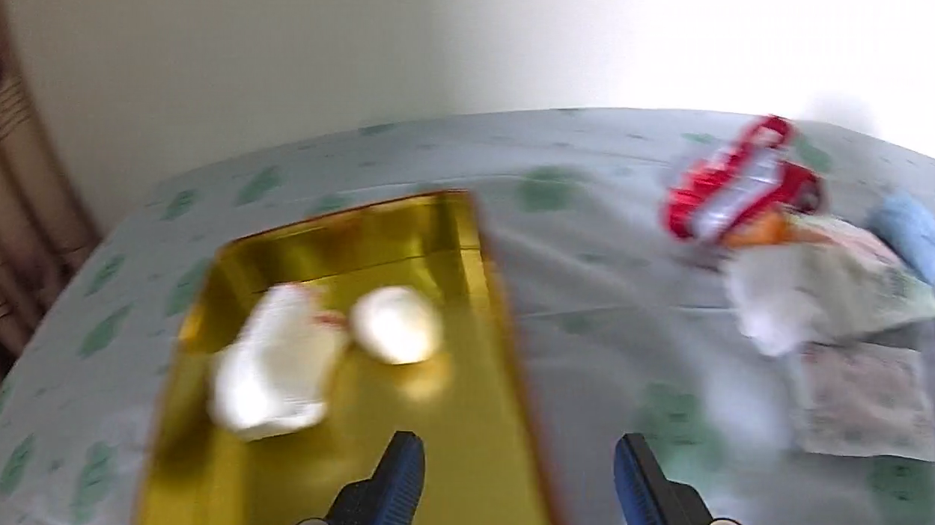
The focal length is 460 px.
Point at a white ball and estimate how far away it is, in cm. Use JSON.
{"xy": [398, 325], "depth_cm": 23.1}
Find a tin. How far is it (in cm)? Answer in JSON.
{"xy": [465, 401], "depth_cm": 23.2}
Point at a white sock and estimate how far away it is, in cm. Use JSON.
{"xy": [271, 369], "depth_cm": 19.9}
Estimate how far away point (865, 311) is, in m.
0.22
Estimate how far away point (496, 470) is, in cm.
20.4
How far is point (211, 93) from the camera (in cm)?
42.5
